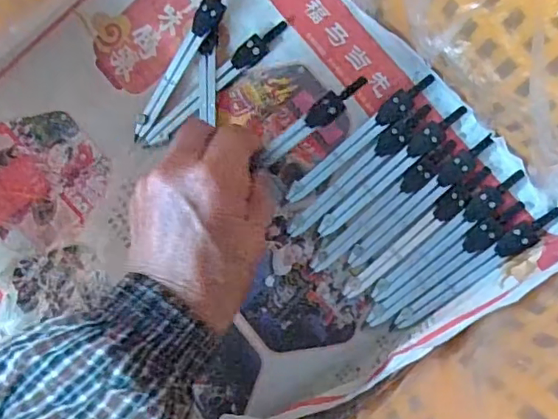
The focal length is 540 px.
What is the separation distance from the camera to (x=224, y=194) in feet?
0.82

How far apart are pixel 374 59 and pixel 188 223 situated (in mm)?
165

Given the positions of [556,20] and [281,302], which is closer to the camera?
[556,20]

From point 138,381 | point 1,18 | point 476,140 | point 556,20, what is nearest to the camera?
point 556,20

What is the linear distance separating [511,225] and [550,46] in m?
0.12

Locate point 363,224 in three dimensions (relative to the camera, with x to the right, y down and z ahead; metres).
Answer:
(0.051, 0.009, 0.331)

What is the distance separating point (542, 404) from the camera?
0.588 ft

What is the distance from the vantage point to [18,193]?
13.70 inches

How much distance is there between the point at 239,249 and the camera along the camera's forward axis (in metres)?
0.26

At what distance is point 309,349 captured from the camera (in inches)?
13.14

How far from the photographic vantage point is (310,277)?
0.34 metres

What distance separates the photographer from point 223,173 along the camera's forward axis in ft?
0.83

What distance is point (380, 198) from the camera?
12.92 inches

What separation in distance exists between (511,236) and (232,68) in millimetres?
193

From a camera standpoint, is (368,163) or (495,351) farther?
(368,163)

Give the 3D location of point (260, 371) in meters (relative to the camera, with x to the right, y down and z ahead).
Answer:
(-0.011, 0.099, 0.332)

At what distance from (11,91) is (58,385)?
0.21 meters

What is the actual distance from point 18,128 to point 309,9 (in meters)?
0.20

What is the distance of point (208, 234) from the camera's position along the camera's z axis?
24.6cm

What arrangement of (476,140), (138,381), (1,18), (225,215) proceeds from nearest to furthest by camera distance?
1. (138,381)
2. (225,215)
3. (1,18)
4. (476,140)

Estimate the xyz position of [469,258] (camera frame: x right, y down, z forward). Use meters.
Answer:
(0.111, 0.028, 0.317)

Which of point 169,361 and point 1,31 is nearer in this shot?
point 169,361

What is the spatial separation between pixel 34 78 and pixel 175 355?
0.708 ft
